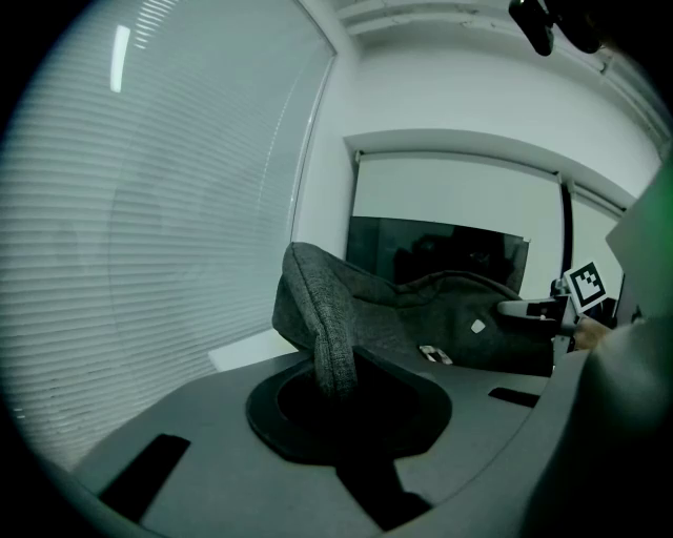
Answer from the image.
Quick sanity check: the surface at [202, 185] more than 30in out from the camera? nope
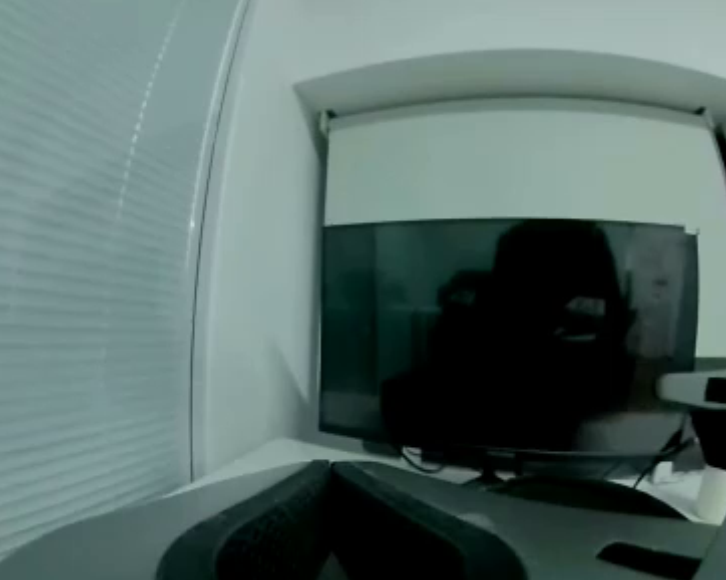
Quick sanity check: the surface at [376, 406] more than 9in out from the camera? yep
